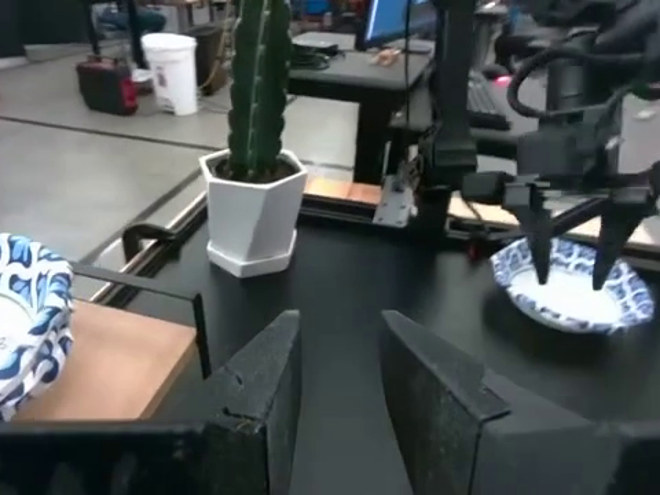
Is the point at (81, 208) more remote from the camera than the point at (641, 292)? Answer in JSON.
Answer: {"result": true}
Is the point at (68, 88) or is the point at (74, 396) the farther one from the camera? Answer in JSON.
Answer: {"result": "point at (68, 88)"}
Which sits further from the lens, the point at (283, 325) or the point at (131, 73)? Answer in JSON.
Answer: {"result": "point at (131, 73)"}
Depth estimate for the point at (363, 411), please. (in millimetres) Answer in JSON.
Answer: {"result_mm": 434}
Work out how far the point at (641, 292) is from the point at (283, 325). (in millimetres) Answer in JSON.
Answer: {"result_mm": 604}
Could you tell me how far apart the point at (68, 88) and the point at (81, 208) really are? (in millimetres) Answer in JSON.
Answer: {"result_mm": 2557}
